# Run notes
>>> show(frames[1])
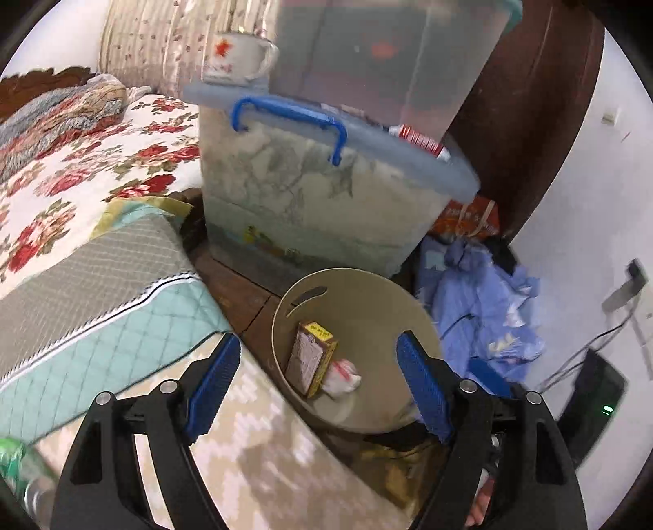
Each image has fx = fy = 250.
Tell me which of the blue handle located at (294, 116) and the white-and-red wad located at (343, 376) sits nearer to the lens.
the blue handle

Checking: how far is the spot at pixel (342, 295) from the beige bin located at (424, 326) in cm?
12.6 cm

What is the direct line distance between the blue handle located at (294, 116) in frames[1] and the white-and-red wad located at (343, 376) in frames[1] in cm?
36.8 cm

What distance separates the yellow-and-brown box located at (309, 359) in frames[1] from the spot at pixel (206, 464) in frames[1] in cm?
22.3 cm

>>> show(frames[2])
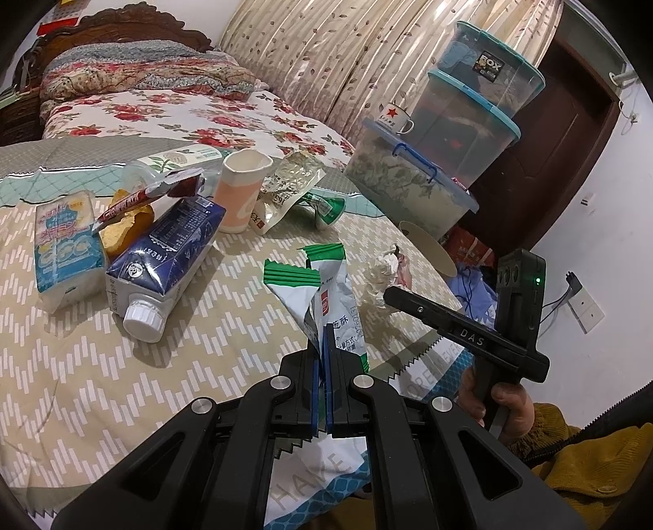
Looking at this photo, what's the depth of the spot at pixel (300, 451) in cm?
14.6 cm

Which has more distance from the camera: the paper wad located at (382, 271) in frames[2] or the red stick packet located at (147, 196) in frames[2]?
the paper wad

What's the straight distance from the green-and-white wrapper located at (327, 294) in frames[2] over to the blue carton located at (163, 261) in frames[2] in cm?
10.7 cm

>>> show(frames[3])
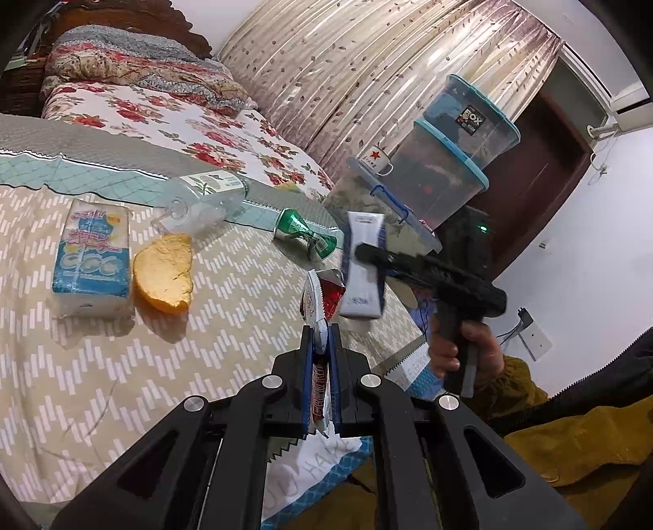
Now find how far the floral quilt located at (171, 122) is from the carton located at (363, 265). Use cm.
92.8 cm

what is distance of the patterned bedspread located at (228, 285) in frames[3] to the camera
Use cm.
26.3 cm

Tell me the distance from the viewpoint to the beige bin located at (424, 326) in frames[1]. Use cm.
32.0 cm

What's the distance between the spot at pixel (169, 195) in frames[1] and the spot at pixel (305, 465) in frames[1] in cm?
53.8 cm

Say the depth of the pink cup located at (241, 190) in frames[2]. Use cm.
22.7 cm

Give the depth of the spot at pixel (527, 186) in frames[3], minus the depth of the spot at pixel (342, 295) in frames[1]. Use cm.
85.9 cm

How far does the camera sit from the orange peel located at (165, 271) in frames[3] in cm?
18.7 cm

